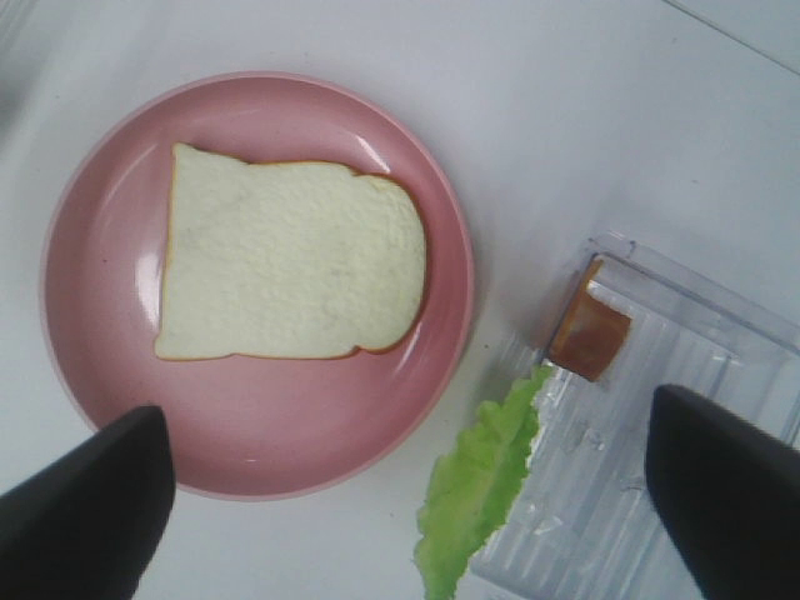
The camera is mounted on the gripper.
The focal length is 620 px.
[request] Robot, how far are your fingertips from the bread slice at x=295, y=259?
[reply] About 7.8 in
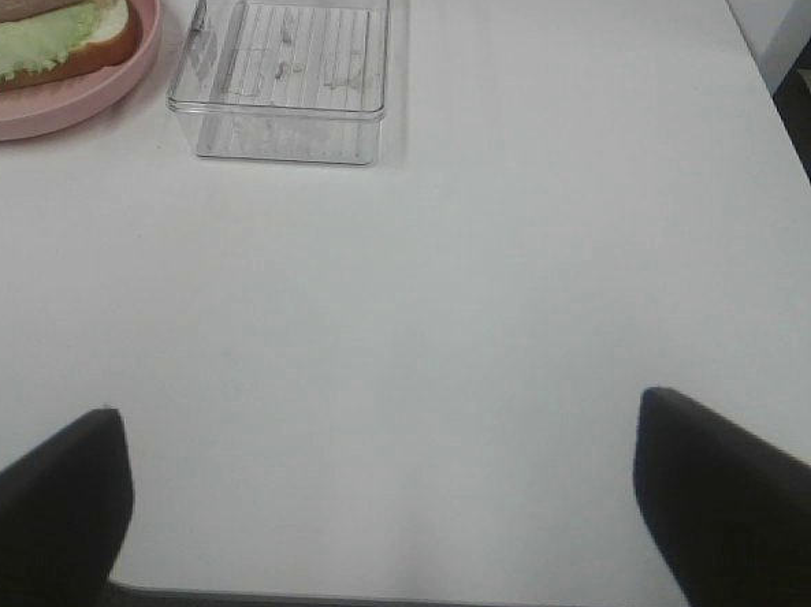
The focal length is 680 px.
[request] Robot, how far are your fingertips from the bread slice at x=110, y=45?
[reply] About 17.6 in
